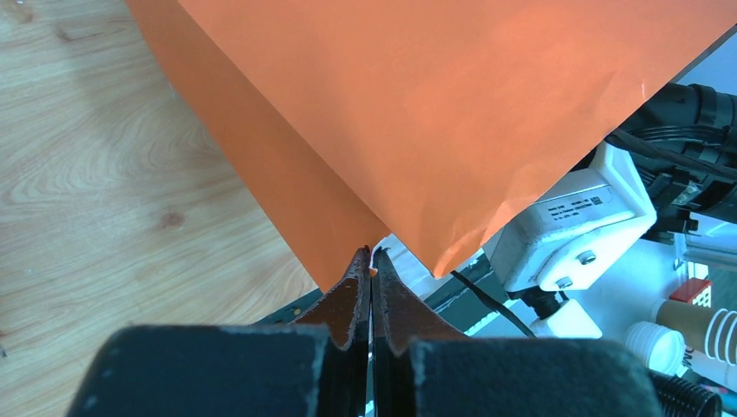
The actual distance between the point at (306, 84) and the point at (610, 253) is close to 12.8 cm.
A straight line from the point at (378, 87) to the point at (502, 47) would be 4.7 cm long.
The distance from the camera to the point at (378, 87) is 13.3 cm.
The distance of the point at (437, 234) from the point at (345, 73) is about 6.7 cm.
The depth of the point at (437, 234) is 11.8 cm.
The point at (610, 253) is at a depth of 13.8 cm.
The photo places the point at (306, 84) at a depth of 13.7 cm.
